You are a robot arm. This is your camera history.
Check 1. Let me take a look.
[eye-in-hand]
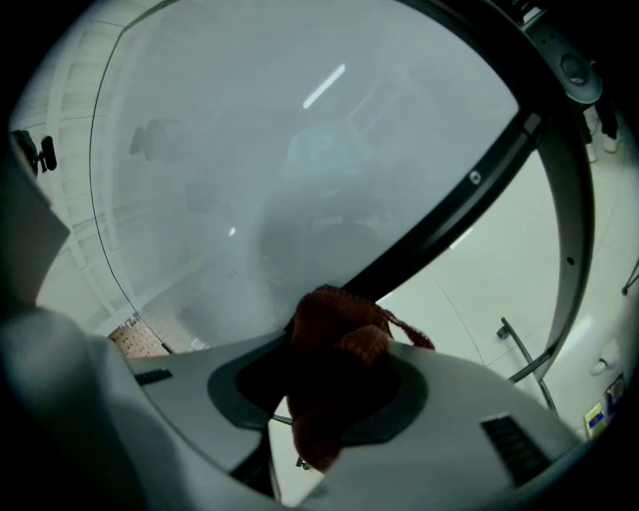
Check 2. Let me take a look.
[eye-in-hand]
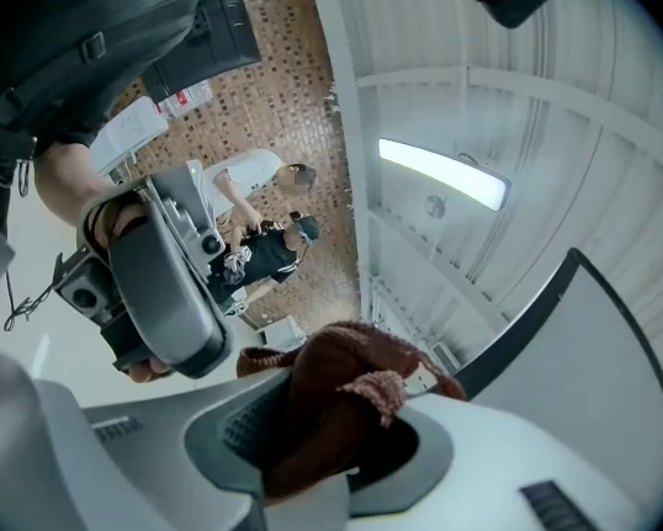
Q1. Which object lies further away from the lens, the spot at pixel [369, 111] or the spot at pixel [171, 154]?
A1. The spot at pixel [369, 111] is farther.

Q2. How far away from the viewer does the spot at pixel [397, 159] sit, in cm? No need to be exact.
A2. I'd say 138 cm.

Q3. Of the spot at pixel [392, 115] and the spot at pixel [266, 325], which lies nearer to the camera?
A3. The spot at pixel [392, 115].

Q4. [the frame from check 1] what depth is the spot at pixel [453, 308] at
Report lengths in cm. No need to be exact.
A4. Maybe 75 cm.

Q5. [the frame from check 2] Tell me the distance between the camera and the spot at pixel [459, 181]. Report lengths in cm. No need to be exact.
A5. Close to 96 cm.

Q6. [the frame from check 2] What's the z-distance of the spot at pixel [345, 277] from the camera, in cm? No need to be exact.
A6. 352 cm or so.

